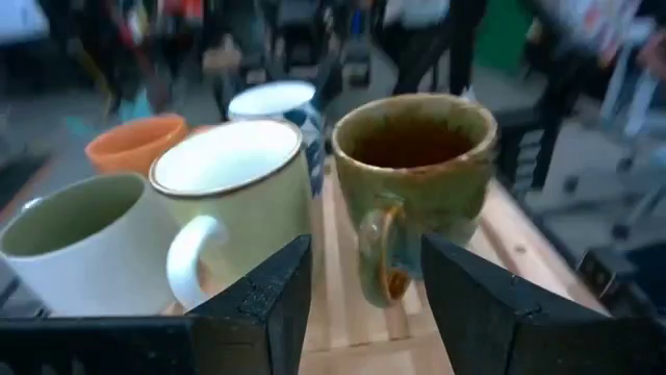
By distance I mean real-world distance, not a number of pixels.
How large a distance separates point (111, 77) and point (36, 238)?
343.6cm

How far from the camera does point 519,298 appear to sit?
0.064 meters

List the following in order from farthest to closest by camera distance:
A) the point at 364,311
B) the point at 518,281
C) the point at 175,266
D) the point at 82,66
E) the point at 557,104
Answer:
the point at 82,66 > the point at 557,104 > the point at 364,311 > the point at 175,266 > the point at 518,281

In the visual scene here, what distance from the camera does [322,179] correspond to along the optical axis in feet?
1.199

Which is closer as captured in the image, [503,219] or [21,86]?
[503,219]

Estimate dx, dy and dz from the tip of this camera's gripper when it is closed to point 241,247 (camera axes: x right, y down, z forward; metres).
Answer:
(-0.064, 0.014, 0.083)

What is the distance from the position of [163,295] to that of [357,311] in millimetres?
147

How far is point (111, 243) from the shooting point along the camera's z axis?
0.213 m

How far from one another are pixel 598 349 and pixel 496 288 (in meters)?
0.025

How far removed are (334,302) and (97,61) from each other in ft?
11.760

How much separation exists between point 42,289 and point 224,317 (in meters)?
0.226

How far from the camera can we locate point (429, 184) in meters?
0.175

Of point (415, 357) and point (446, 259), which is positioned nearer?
point (446, 259)

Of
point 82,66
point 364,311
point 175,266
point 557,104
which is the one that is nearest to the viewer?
point 175,266

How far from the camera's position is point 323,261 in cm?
29.0

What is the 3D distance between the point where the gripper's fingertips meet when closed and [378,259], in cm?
7.6

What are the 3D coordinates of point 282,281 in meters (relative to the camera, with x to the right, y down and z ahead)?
(-0.011, 0.020, 0.072)

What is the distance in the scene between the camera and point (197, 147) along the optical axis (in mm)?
232

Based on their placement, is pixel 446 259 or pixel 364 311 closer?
pixel 446 259

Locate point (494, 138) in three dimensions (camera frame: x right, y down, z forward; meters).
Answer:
(0.087, -0.028, 0.184)

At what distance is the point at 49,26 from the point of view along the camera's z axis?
2.785 meters

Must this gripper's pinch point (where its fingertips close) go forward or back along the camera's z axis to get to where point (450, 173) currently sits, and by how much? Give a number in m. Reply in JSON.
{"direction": "forward", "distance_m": 0.063}

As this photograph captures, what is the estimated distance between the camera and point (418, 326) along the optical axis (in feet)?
0.750

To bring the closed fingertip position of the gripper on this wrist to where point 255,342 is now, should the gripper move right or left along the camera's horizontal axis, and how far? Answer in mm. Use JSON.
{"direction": "left", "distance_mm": 23}

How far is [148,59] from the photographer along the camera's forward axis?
9.375 ft

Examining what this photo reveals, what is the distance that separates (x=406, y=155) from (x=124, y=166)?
0.753 feet

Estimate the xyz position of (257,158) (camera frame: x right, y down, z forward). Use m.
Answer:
(-0.054, -0.021, 0.233)
